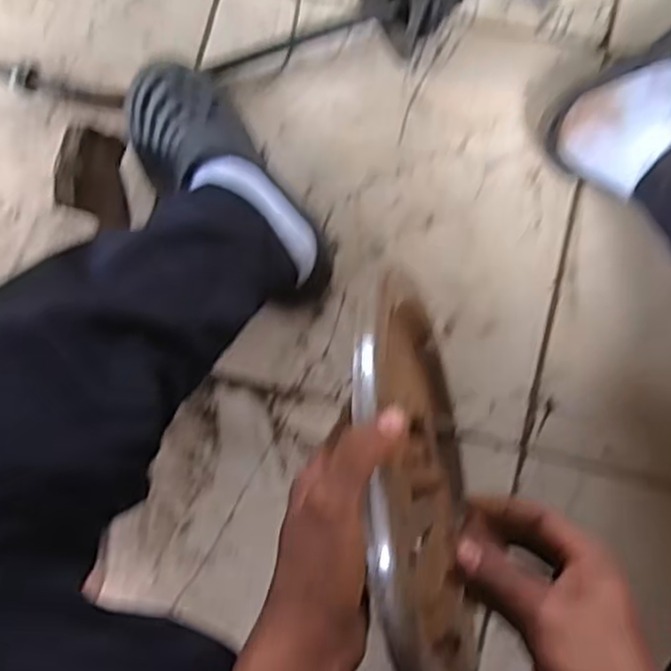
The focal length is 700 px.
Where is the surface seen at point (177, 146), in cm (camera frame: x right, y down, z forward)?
(-14.0, -17.0, 63.8)

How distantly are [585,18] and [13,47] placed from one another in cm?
57.3

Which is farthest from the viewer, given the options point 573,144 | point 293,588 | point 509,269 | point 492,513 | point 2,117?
point 2,117

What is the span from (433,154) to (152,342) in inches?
13.98

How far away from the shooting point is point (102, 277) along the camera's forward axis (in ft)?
1.61

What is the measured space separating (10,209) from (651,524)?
69.3cm

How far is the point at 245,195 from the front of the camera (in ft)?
1.98

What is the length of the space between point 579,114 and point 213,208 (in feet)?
1.06

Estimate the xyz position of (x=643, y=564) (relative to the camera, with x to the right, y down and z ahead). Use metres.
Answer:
(0.276, 0.204, 0.618)

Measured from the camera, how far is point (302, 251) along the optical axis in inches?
24.72

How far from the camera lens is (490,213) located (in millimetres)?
668

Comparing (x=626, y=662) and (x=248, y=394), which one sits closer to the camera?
(x=626, y=662)

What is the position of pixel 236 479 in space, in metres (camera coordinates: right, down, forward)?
(-0.092, 0.136, 0.685)

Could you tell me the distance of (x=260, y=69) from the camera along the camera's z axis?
2.320 ft

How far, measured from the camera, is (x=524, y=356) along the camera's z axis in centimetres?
65.2

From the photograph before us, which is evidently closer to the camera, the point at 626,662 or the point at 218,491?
the point at 626,662

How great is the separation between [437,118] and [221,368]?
0.32 m

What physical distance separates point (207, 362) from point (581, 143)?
1.192 ft

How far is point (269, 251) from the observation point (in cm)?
60.0

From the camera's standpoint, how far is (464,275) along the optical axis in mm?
666

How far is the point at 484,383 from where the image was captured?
0.65 meters

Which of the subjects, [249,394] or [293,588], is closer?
[293,588]

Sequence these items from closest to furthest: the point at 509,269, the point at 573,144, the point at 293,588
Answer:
the point at 293,588 < the point at 573,144 < the point at 509,269
